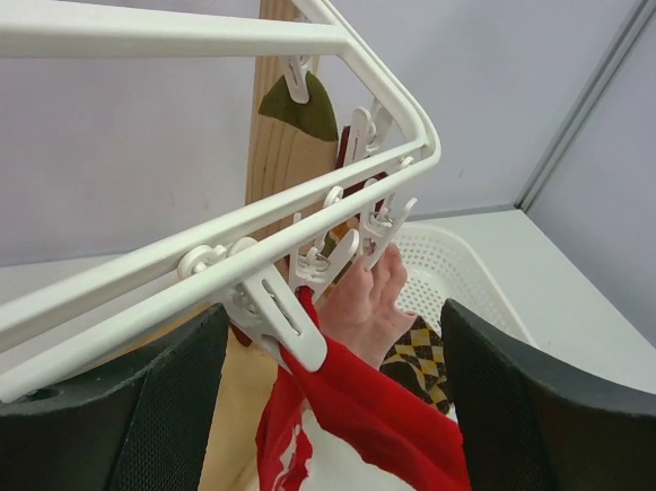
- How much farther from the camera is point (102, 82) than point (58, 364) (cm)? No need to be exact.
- 40 centimeters
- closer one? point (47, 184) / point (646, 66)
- point (47, 184)
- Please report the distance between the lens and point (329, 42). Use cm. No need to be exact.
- 25 centimeters
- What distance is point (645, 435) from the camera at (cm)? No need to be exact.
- 5 centimeters
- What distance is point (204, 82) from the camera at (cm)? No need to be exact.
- 55 centimeters
